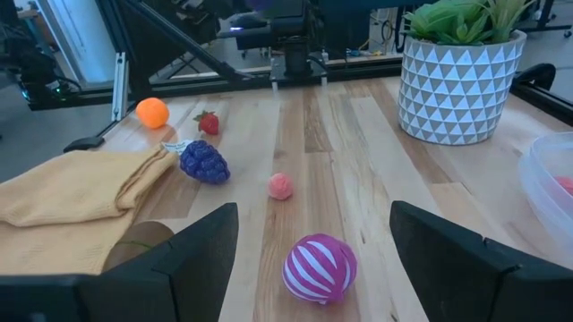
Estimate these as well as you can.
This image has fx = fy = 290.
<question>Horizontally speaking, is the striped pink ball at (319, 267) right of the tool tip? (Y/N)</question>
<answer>Y.</answer>
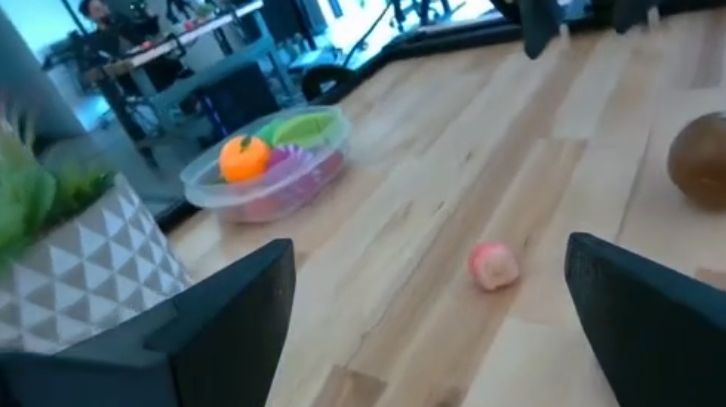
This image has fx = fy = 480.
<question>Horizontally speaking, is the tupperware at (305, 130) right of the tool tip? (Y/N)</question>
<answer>N.</answer>
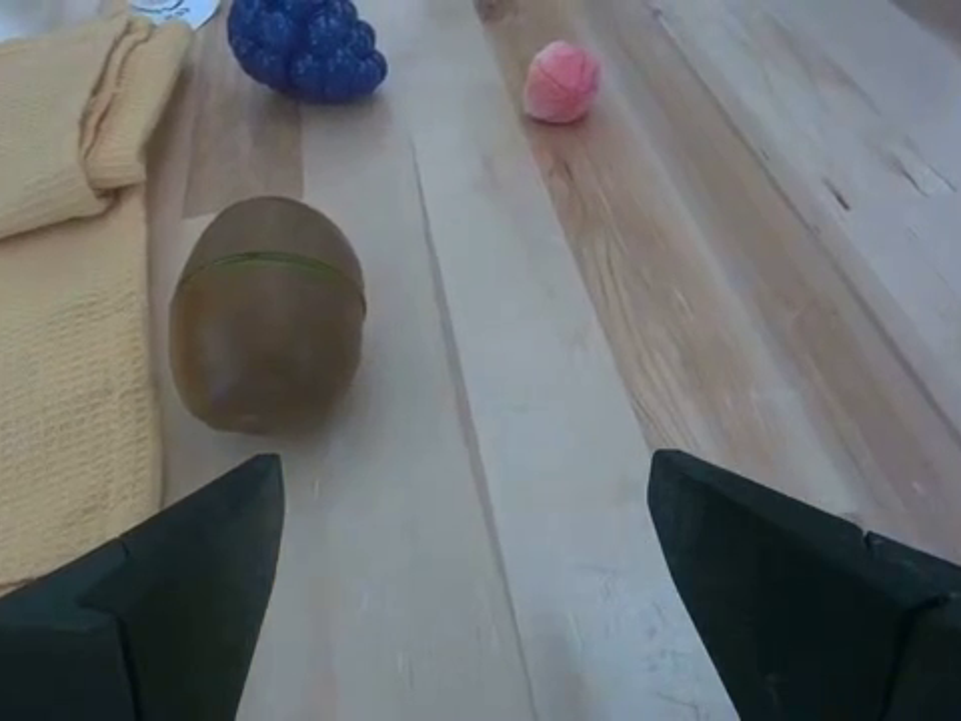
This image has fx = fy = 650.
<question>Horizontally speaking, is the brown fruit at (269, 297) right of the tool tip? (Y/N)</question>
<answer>N.</answer>
